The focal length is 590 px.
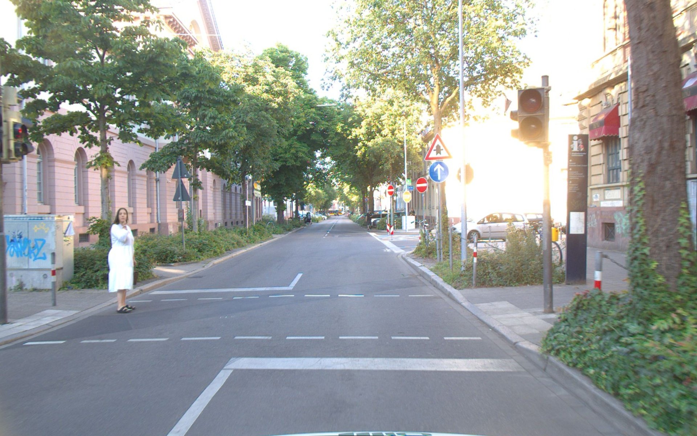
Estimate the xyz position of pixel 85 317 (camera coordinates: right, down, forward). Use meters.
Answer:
(-4.43, 1.61, 9.66)

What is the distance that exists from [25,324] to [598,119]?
16444 millimetres

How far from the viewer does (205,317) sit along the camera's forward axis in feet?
30.4

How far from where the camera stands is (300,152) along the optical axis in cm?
4912

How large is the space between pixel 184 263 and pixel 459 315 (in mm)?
12751

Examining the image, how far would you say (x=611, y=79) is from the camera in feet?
59.6

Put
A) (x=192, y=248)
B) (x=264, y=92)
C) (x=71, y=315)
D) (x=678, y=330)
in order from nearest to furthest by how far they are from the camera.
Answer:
(x=678, y=330), (x=71, y=315), (x=192, y=248), (x=264, y=92)

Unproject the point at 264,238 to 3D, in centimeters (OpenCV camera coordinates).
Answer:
(-558, 139, 3639)

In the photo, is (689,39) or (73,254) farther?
(73,254)

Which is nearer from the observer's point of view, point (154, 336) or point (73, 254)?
point (154, 336)

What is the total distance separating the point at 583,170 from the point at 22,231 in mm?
11347

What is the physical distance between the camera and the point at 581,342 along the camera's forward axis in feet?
18.8

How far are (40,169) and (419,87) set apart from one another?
15.0 m

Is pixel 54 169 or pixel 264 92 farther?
pixel 264 92

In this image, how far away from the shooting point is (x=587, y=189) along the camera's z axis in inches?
437

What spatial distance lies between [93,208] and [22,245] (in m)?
15.4

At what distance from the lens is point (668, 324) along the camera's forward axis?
15.7ft

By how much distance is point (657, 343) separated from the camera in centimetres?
432

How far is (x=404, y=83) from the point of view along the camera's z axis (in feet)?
69.1

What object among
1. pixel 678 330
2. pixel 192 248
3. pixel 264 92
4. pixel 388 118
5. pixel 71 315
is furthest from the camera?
pixel 388 118

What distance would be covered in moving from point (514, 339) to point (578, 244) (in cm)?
452

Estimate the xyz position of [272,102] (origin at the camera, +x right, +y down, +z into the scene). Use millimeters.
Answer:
(-4795, -6231, 34208)

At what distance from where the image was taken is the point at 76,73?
13.1 meters
